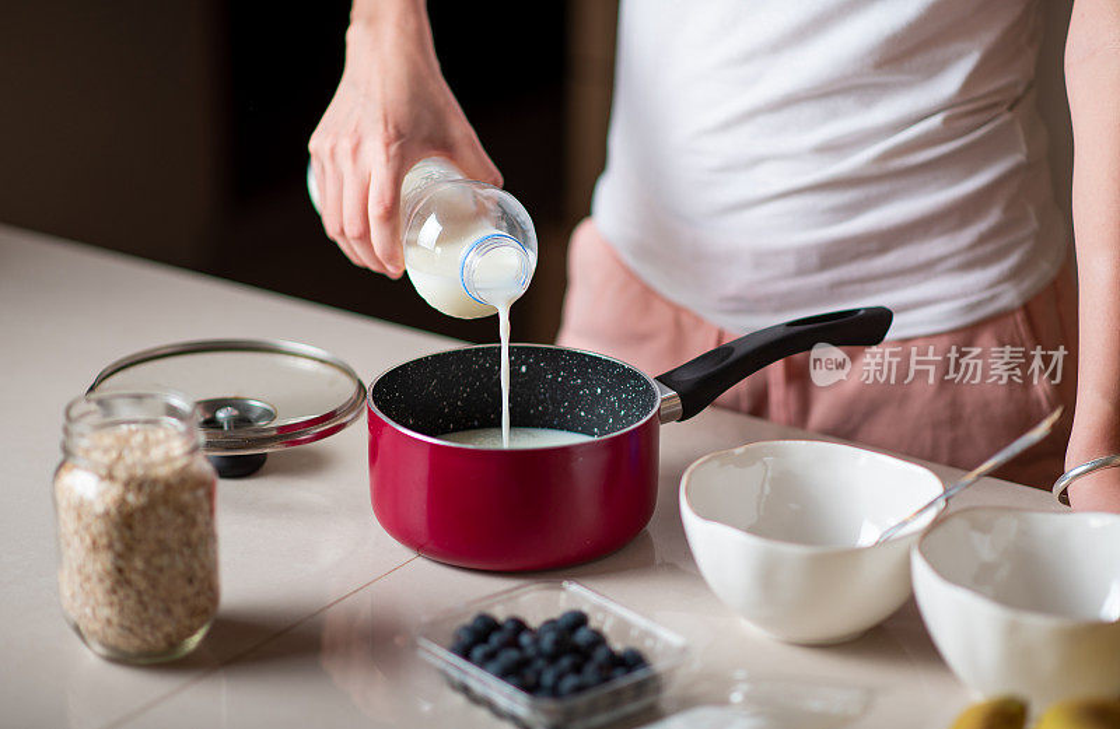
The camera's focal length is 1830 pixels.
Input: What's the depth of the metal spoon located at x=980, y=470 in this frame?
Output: about 0.996 meters
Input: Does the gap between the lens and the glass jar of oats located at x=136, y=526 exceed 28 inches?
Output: yes
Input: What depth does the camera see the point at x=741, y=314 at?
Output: about 1.444 meters
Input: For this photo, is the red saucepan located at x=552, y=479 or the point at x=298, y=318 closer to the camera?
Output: the red saucepan located at x=552, y=479
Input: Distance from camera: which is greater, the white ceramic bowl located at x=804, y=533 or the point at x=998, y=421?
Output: the point at x=998, y=421
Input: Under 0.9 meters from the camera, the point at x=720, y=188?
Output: no
